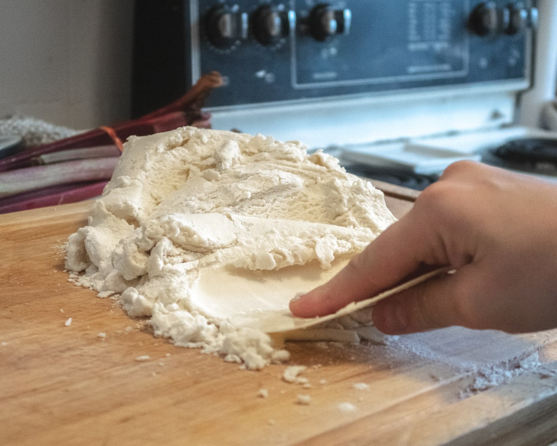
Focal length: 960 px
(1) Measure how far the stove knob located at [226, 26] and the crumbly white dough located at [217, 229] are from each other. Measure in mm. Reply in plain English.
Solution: Looks like 330 mm.
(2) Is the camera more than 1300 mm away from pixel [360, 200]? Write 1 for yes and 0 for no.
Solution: 0
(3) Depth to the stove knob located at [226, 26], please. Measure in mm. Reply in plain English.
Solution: The camera is 873 mm from the stove knob located at [226, 26].
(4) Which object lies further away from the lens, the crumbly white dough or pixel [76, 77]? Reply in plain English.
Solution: pixel [76, 77]
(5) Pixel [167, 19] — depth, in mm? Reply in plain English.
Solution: Close to 887 mm.
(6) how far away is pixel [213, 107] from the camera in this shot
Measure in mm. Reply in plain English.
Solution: About 904 mm.
